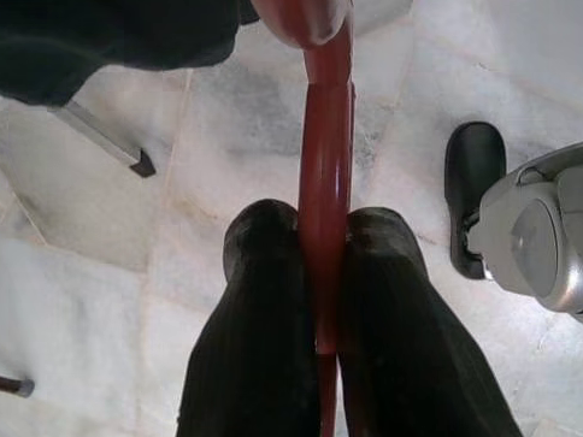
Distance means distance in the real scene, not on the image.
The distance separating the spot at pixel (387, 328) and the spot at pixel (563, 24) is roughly 59.2 centimeters.
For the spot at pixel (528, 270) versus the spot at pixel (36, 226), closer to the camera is the spot at pixel (528, 270).
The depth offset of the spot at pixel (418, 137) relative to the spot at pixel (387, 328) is 52.2 centimeters.
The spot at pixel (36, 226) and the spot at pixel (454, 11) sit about 64.7 centimeters from each other.
